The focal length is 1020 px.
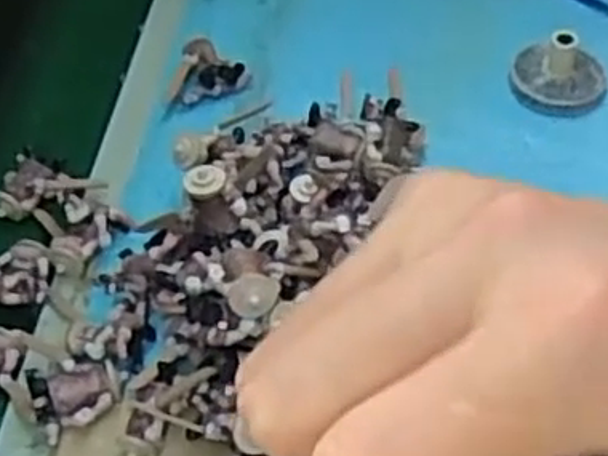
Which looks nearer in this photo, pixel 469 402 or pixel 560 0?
pixel 469 402

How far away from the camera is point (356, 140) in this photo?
0.76 metres

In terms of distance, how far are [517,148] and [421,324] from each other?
688 mm

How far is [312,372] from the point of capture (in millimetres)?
152

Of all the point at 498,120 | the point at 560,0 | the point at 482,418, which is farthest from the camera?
the point at 560,0

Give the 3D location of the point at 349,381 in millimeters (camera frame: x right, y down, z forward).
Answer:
(7, 23, 151)

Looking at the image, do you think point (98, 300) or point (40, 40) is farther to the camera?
point (40, 40)

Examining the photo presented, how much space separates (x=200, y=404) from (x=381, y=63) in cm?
39.7

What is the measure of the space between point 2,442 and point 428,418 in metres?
0.56

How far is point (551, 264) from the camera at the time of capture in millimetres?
151

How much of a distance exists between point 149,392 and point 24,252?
172 millimetres

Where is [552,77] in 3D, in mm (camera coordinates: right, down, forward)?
(208, -126, 854)

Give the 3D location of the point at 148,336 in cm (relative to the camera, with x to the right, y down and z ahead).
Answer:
(-10.4, 7.3, 68.4)

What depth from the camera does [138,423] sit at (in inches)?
24.31

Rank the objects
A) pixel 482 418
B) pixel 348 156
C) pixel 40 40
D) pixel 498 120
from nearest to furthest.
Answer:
pixel 482 418, pixel 348 156, pixel 498 120, pixel 40 40

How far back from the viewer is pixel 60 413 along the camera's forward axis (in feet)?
2.10

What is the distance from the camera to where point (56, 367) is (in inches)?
25.99

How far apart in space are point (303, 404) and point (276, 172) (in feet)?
1.89

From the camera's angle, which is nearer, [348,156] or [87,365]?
[87,365]

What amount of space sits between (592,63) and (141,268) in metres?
0.43

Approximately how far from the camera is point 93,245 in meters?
0.73

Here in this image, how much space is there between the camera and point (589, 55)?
86.0 centimetres

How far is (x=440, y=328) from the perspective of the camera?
0.497 ft
